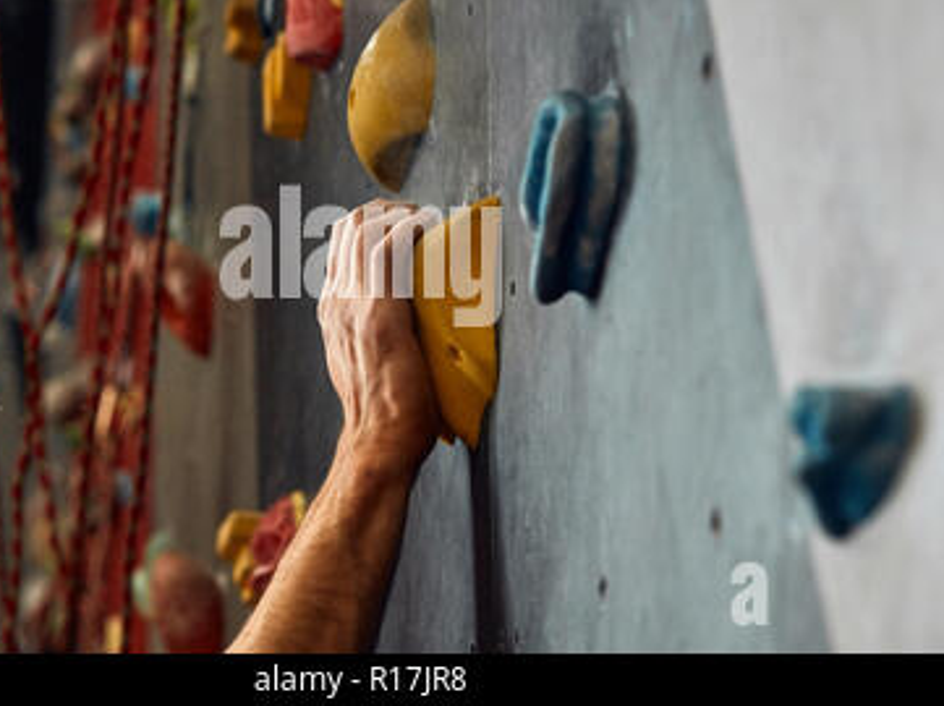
How far off is the small climbing hold at <445, 322> from whoever took this picture? No need to be exact.
Answer:
1.5 meters.
Checking: how far is the spot at <377, 299> from my camera right now? No need to be exact.
Answer:
1.5 meters.
Could you tell me how far apart the spot at <940, 90> and the small climbing hold at <445, 322> really are? No need to be exact.
Answer:
0.5 meters.
What's the depth to the blue climbing hold at <573, 192>? No need to be exact.
Answer:
1.3 meters.
Say which is nearer to the lens: the spot at <430, 383> or the spot at <940, 90>.
Answer:
The spot at <940, 90>.
Say the depth of the spot at <911, 223>. No need to be exact.
Answer:
1.1 meters.
